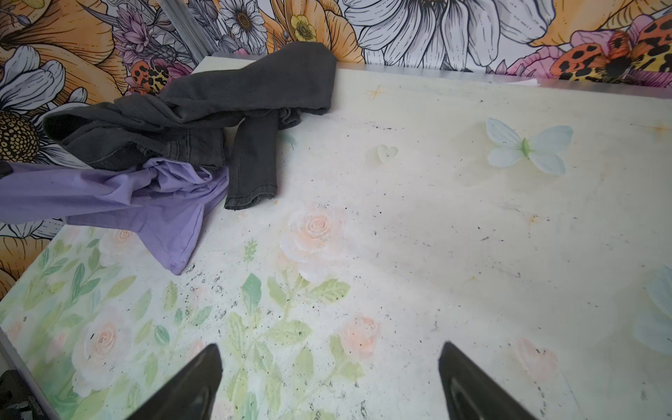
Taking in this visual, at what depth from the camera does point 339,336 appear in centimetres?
28.6

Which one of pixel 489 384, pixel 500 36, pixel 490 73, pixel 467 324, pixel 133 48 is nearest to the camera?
pixel 489 384

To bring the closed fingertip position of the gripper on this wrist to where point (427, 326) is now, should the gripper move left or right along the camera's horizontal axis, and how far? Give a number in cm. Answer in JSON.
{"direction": "right", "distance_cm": 11.3}

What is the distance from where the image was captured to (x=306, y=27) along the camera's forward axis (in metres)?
0.50

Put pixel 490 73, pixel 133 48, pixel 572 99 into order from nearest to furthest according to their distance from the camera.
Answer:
pixel 572 99, pixel 490 73, pixel 133 48

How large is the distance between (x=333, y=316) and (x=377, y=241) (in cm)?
10.9

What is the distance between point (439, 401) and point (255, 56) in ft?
2.50

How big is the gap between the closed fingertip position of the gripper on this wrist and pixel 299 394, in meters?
0.23

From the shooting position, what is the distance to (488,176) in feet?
1.06

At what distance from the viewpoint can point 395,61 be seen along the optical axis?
475 mm

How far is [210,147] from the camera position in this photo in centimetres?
37.7

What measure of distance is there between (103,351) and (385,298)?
1.409 ft

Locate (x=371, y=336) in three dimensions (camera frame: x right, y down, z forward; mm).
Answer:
(50, 127, 278)

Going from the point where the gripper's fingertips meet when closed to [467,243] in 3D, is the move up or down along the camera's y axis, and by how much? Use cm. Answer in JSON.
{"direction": "up", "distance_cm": 2.6}

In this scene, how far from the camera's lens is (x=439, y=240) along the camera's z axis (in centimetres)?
30.4

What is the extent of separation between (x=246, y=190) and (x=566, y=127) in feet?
1.56

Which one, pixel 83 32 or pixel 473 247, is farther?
pixel 83 32

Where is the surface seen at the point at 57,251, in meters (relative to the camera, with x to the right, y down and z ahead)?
(-0.550, 0.053, 0.475)

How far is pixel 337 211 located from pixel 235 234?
0.17 m

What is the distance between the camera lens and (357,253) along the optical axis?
1.059ft

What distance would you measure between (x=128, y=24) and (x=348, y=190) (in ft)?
2.12

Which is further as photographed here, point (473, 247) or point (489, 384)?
point (473, 247)

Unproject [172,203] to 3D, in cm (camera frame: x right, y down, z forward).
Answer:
(-27.6, -3.0, 41.3)

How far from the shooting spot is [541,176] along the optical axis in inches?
12.03

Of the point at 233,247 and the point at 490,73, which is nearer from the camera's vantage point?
the point at 233,247

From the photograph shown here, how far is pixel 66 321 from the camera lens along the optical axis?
15.62 inches

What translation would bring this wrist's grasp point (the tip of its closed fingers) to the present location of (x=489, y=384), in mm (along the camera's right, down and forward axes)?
(49, -5, -24)
